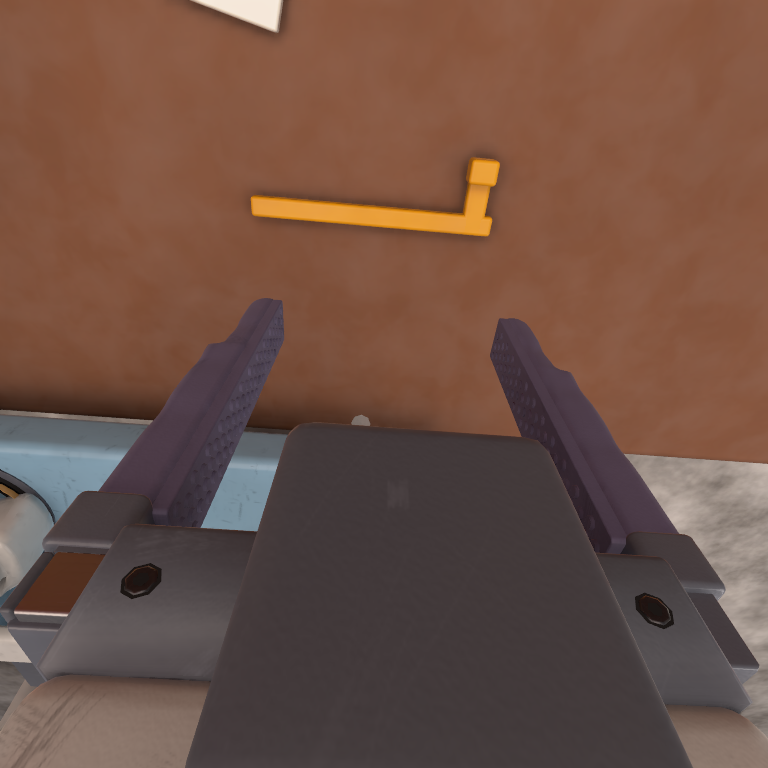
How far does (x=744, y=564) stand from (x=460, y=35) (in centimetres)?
263.0

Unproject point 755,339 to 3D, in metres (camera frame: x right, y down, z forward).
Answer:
(0.366, -0.044, 0.427)

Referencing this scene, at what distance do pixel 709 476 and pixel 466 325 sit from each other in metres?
1.842

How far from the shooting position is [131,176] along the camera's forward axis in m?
0.353

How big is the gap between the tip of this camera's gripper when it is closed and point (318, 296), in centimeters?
25.6

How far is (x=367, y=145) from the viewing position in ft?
1.111

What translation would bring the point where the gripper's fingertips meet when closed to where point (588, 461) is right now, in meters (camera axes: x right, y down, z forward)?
(0.044, 0.039, -0.070)

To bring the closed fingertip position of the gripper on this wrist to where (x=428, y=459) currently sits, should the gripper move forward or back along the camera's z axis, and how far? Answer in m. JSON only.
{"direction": "back", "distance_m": 0.120}

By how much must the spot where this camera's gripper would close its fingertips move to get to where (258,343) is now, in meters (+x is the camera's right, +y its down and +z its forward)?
(-0.040, 0.009, -0.035)

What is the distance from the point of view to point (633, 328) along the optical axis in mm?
422

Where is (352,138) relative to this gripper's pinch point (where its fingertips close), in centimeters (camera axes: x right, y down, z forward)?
(-2.7, -16.9, 16.9)

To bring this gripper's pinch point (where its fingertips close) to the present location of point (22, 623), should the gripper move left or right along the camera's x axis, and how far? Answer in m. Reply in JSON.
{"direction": "left", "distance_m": 0.052}

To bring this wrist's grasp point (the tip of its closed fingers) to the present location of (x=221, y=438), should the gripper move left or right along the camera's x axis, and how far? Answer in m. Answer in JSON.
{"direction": "left", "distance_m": 0.041}

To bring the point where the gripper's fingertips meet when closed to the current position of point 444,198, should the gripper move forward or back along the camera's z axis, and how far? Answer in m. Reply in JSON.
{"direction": "forward", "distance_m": 0.192}

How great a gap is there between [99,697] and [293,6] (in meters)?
0.383

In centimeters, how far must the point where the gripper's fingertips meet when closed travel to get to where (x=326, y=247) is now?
24.2

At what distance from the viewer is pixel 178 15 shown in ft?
0.975

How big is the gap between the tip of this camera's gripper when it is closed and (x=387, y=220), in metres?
0.224

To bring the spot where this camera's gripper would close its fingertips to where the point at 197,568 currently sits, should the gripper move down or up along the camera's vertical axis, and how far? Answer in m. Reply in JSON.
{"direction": "down", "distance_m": 0.046}

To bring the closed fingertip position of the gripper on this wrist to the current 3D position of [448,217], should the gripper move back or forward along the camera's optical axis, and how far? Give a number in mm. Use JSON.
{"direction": "forward", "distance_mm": 191}
